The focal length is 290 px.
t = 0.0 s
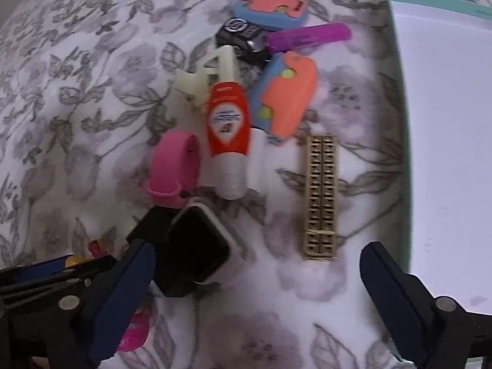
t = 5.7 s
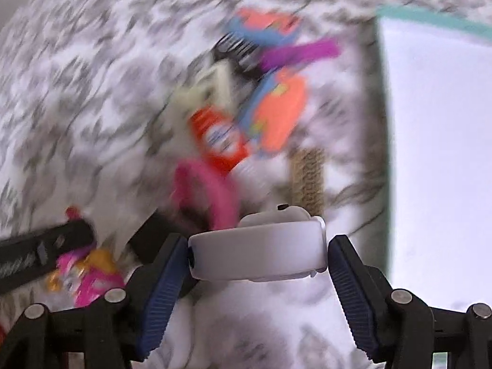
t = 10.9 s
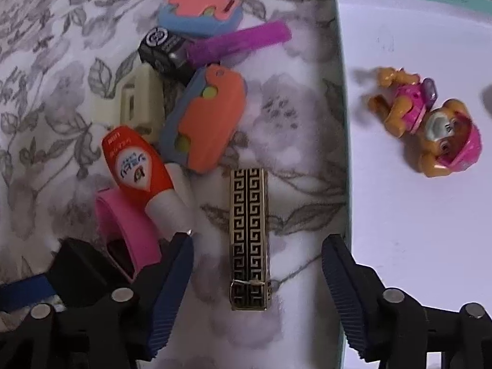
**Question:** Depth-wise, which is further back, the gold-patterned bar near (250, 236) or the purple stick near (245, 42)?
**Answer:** purple stick

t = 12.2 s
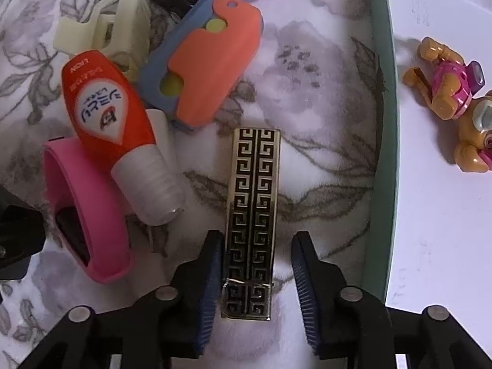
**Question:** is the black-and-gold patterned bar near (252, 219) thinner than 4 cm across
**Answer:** Yes.

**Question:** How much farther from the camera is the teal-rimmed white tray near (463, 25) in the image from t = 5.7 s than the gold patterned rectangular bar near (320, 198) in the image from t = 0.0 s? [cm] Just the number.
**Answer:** 4.3

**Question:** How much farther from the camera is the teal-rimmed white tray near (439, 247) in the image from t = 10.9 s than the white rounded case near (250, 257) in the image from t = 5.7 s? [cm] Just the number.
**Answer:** 4.1

